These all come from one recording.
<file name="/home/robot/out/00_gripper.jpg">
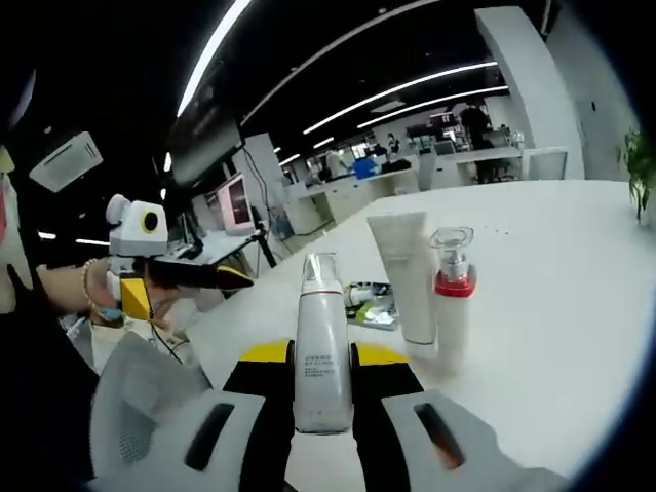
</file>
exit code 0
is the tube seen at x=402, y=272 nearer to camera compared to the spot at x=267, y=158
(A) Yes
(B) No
A
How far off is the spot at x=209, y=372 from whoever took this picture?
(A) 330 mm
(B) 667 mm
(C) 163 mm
A
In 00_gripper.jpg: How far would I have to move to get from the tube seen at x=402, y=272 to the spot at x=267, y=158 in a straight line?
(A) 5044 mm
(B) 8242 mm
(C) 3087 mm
A
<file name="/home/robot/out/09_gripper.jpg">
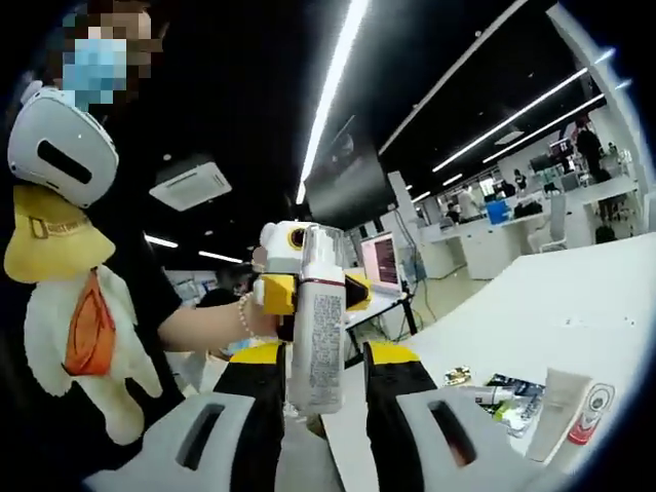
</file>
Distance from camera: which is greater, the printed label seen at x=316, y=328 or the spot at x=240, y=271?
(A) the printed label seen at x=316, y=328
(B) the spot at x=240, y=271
B
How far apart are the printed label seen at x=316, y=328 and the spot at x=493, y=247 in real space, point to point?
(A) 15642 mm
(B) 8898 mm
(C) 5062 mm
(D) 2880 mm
D
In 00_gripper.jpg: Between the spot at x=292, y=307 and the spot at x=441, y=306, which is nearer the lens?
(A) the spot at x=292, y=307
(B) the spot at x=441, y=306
B
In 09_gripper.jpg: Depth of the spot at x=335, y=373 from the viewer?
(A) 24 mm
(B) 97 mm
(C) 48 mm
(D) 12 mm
B
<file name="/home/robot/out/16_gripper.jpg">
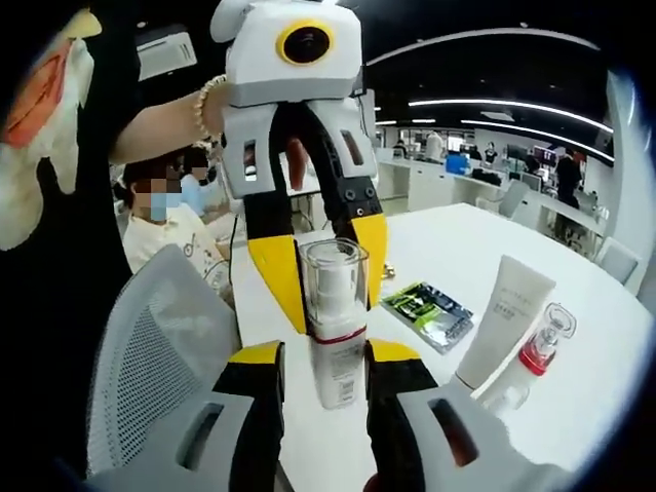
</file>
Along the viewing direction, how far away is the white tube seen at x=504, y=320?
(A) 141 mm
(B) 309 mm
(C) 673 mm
A
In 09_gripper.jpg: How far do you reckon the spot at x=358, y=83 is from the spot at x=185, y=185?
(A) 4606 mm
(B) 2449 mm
B
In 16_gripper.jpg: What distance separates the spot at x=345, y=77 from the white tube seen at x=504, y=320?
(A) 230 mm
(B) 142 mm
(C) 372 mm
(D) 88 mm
A
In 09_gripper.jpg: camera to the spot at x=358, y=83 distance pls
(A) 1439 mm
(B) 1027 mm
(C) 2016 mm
C
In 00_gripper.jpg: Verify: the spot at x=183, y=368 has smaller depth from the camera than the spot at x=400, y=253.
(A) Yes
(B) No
B
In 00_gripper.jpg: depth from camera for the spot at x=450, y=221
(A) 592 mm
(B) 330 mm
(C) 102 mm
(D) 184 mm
A
